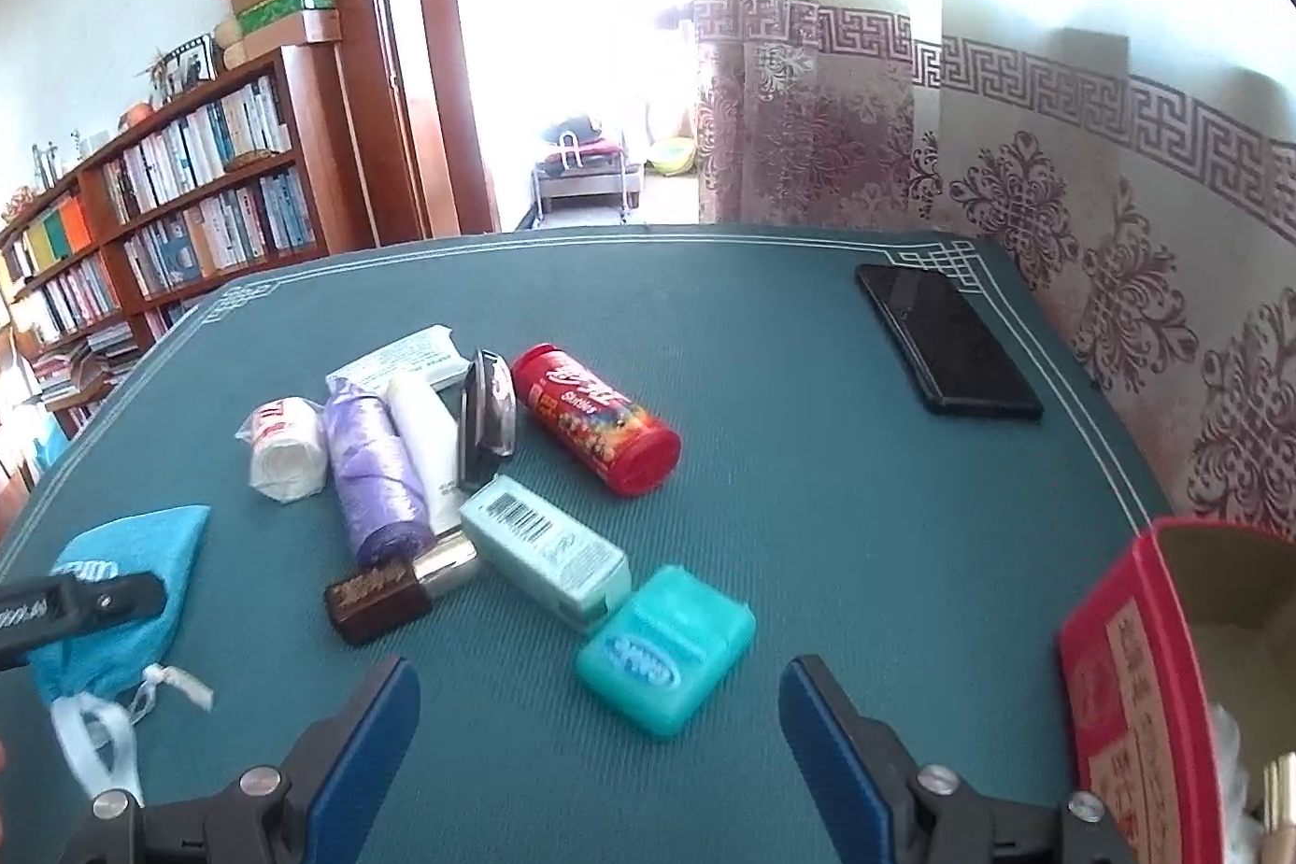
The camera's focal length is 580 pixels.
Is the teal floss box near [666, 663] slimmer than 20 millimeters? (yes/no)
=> no
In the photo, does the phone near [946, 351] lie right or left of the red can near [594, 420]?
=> right
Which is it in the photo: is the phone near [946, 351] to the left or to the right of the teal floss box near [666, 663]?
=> right
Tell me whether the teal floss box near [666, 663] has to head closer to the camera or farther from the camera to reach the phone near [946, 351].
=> farther
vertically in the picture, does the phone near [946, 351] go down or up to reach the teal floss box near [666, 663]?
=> down
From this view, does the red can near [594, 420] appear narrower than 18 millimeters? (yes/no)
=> no
